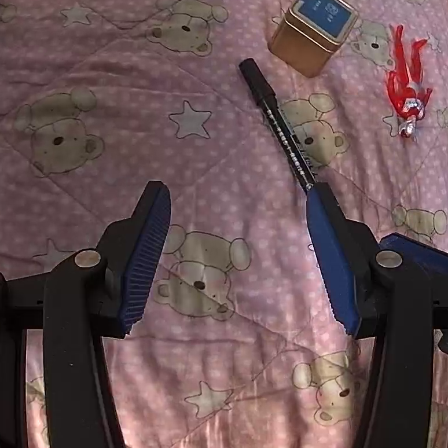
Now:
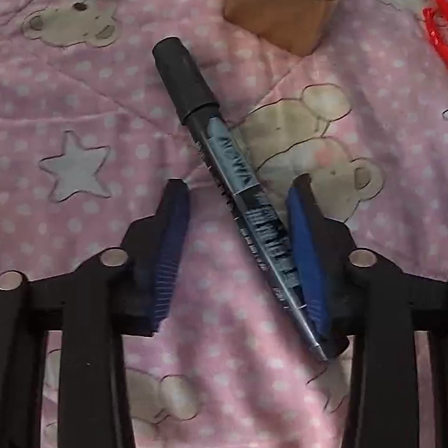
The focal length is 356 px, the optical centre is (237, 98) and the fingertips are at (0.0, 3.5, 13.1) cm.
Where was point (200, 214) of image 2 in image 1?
[259, 151]
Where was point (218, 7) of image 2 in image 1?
[266, 43]
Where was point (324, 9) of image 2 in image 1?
[327, 56]
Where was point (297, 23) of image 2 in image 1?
[311, 61]
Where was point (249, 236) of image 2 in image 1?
[290, 166]
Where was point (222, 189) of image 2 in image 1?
[277, 141]
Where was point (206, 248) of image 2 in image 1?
[262, 169]
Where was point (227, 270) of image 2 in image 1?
[272, 180]
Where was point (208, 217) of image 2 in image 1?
[264, 152]
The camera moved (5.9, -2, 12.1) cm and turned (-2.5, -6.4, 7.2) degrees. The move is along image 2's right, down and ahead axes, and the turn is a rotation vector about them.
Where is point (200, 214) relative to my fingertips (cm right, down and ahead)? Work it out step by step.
Match in image 1: (259, 151)
Lens distortion: small
With the camera's turn undone = (259, 151) rotated by (2.5, 6.4, -7.2) degrees = (305, 130)
Parallax in x = 305 − 200 = 105 px
Pixels from centre = 305 − 237 = 68 px
Depth = (focal length × move right − pixels from centre × move ahead) ÷ parallax = (356 × 5.9 − 68 × 12.1) ÷ 105 = (2100.4 − 822.8) ÷ 105 = 1277.6 ÷ 105 = 12.2 cm
Right of the camera ≈ -1.3 cm
Down from the camera ≈ 4.2 cm
Offset = (right, down, depth) − fingertips = (-1.3, 4.2, 12.2) − (0.0, 3.5, 13.1) = (-1.3, 0.7, -0.9) cm
Between the fingers? yes
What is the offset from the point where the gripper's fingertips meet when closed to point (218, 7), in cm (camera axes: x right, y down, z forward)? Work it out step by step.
Match in image 1: (266, 43)
Lens distortion: small
With the camera's turn undone = (266, 43) rotated by (2.5, 6.4, -7.2) degrees = (299, 20)
Parallax in x = 299 − 218 = 81 px
Pixels from centre = 299 − 237 = 62 px
Depth = (focal length × move right − pixels from centre × move ahead) ÷ parallax = (356 × 5.9 − 62 × 12.1) ÷ 81 = (2100.4 − 750.2) ÷ 81 = 1350.2 ÷ 81 = 16.7 cm
Right of the camera = (x − centre x) × depth ÷ focal length = (218 − 237) × 16.7 ÷ 356 = -0.9 cm
Down from the camera = (y − centre y) × depth ÷ focal length = (7 − 98) × 16.7 ÷ 356 = -4.3 cm
Offset = (right, down, depth) − fingertips = (-0.9, -4.3, 16.7) − (0.0, 3.5, 13.1) = (-0.9, -7.8, 3.6) cm
Between the fingers? no
